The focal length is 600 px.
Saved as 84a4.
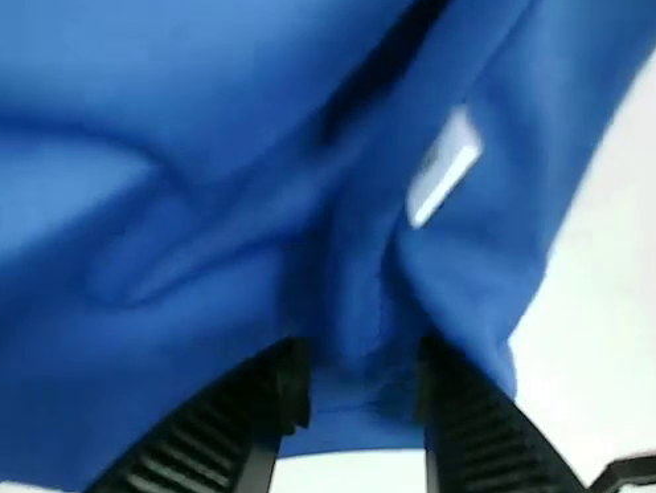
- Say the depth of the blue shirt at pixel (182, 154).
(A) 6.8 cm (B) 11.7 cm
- (B) 11.7 cm
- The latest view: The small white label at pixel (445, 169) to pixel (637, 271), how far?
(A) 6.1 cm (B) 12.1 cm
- (A) 6.1 cm
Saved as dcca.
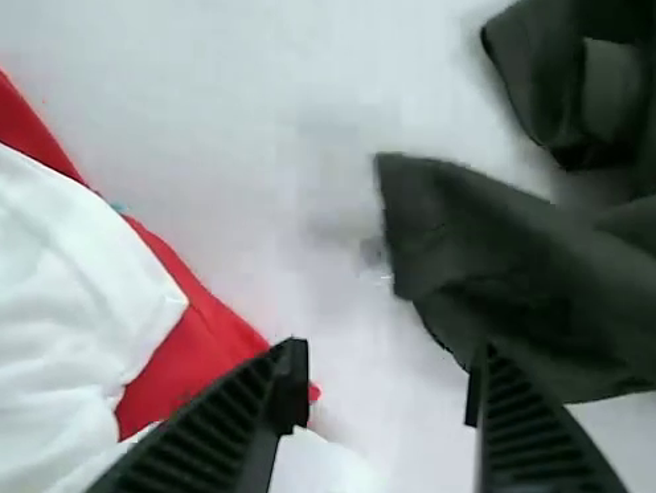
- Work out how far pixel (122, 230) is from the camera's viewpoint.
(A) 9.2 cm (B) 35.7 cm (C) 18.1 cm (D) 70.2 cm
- (C) 18.1 cm
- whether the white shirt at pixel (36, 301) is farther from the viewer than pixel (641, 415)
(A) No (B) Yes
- (A) No
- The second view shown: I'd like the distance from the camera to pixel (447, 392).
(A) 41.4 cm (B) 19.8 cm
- (B) 19.8 cm
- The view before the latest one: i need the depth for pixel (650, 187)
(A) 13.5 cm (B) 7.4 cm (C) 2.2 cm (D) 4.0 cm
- (A) 13.5 cm
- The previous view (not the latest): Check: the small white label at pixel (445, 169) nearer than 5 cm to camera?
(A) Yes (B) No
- (B) No
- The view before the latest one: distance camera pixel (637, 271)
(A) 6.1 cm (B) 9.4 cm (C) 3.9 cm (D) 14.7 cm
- (D) 14.7 cm
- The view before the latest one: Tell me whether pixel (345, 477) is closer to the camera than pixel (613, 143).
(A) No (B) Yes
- (A) No
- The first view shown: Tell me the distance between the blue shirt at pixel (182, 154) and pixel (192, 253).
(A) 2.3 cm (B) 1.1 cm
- (A) 2.3 cm
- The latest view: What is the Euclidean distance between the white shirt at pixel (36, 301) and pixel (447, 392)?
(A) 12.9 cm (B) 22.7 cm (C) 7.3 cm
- (A) 12.9 cm
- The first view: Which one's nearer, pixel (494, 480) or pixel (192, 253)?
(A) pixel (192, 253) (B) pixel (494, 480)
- (B) pixel (494, 480)
